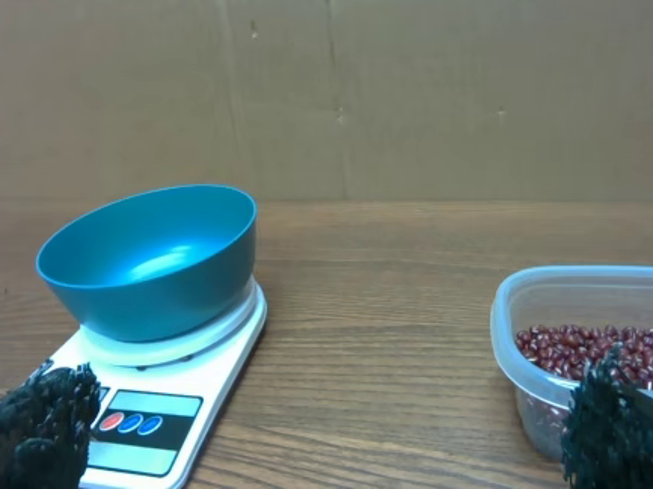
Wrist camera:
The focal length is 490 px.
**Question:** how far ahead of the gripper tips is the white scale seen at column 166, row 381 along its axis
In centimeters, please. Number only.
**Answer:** 18.8

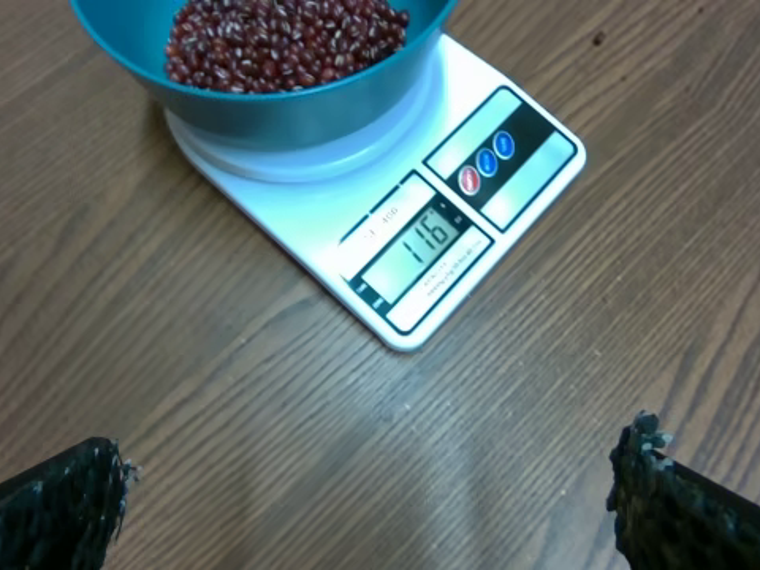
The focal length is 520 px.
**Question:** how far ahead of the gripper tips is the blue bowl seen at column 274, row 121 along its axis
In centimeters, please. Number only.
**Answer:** 13.6

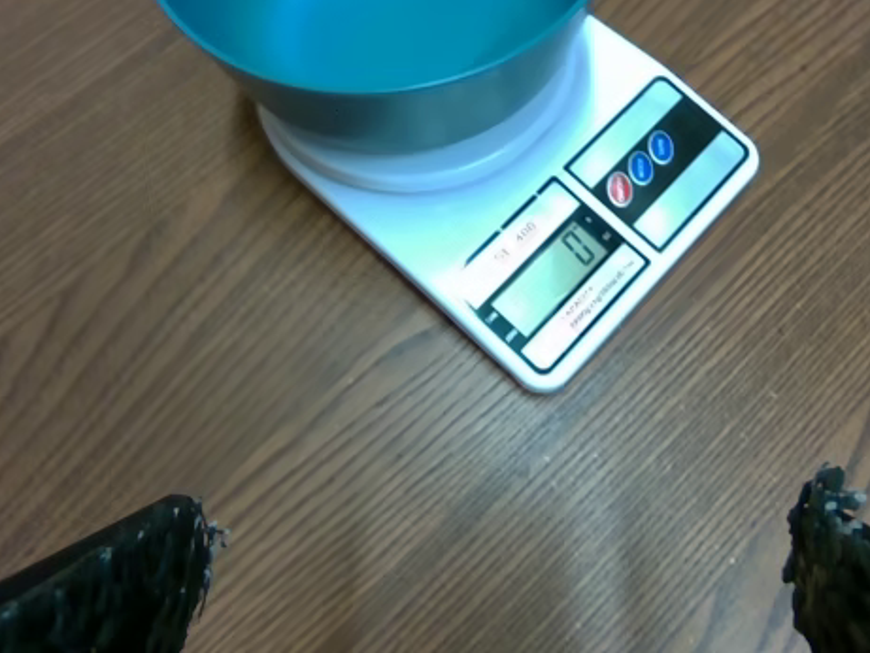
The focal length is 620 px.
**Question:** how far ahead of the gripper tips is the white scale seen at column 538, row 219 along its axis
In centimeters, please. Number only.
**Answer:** 17.9

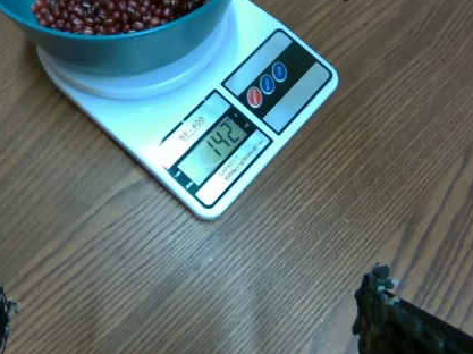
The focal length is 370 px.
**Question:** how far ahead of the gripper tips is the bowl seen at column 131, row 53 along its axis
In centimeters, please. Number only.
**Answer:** 13.8

